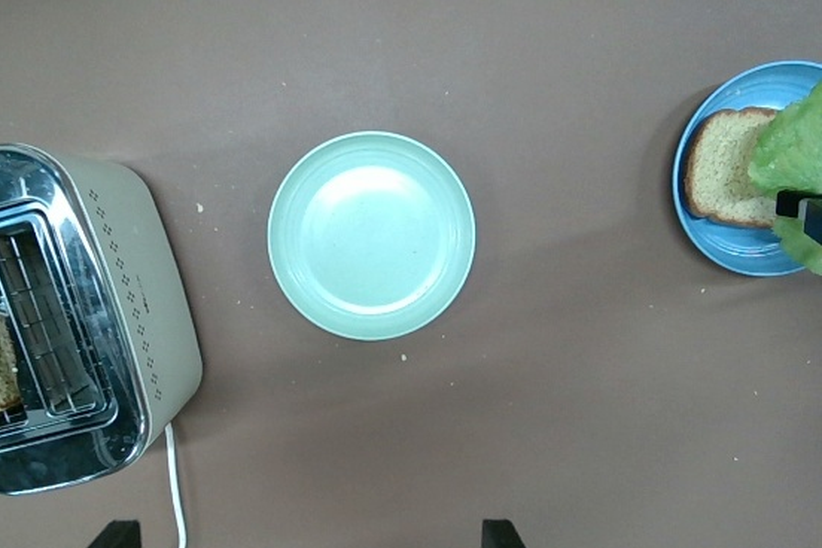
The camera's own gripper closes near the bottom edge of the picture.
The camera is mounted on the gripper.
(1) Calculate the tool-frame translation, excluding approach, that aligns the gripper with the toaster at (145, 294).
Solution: 6.1 inches to the left, then 2.1 inches up
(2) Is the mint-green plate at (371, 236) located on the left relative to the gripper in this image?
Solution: no
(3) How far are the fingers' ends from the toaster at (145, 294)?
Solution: 13.7 inches
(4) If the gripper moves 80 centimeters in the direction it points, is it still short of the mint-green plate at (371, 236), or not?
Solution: no
